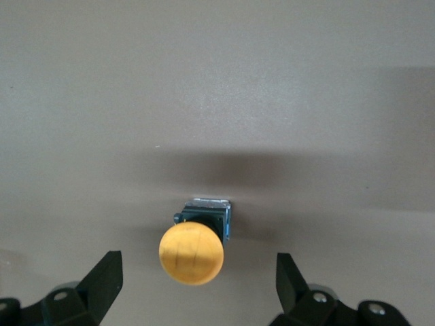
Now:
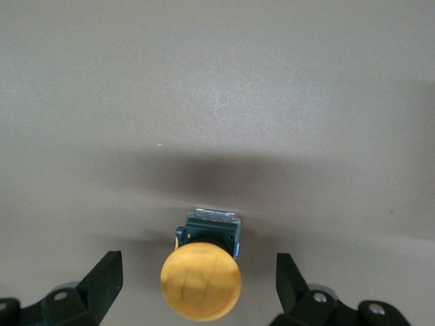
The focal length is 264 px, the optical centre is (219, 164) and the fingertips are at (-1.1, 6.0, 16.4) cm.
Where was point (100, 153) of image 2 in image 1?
[109, 158]
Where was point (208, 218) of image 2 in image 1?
[202, 205]
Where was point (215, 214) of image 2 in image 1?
[209, 202]
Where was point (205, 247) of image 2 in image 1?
[191, 224]
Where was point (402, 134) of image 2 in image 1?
[369, 117]
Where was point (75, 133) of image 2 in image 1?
[87, 143]
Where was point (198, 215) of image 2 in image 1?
[194, 203]
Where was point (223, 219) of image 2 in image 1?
[215, 205]
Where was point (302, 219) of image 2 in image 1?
[287, 201]
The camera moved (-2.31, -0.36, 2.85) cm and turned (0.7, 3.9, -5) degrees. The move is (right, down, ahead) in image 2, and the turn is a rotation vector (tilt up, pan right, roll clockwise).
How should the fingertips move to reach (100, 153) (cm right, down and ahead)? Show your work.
Match in image 1: (109, 158)
Lens distortion: small
With the camera's turn undone = (109, 158) rotated by (-0.7, -3.9, 5) degrees = (88, 150)
Parallax in x = 88 - 100 = -12 px
Pixels from centre = 88 - 219 = -131 px
Depth = (focal length · move right - pixels from centre · move ahead) / parallax = (264 · (-2.31) - (-131) · 2.85) / (-12) = (-609.84 - (-373.35)) / (-12) = -236.49 / (-12) = 19.7 cm
Right of the camera = (x - centre x) · depth / focal length = (100 - 219) · 19.7 / 264 = -8.9 cm
Down from the camera = (y - centre y) · depth / focal length = (153 - 164) · 19.7 / 264 = -0.8 cm
Offset = (right, down, depth) - fingertips = (-8.9, -0.8, 19.7) - (-1.1, 6.0, 16.4) = (-7.8, -6.8, 3.3) cm
Would closing now pinch that exact spot? no
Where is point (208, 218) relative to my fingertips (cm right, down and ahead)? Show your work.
Match in image 1: (202, 205)
Lens distortion: small
With the camera's turn undone = (202, 205) rotated by (-0.7, -3.9, 5) degrees = (180, 206)
Parallax in x = 180 - 208 = -28 px
Pixels from centre = 180 - 219 = -39 px
Depth = (focal length · move right - pixels from centre · move ahead) / parallax = (264 · (-2.31) - (-39) · 2.85) / (-28) = (-609.84 - (-111.15)) / (-28) = -498.69 / (-28) = 17.8 cm
Right of the camera = (x - centre x) · depth / focal length = (208 - 219) · 17.8 / 264 = -0.7 cm
Down from the camera = (y - centre y) · depth / focal length = (218 - 164) · 17.8 / 264 = 3.6 cm
Offset = (right, down, depth) - fingertips = (-0.7, 3.6, 17.8) - (-1.1, 6.0, 16.4) = (0.4, -2.4, 1.4) cm
Would closing now pinch that exact spot? no
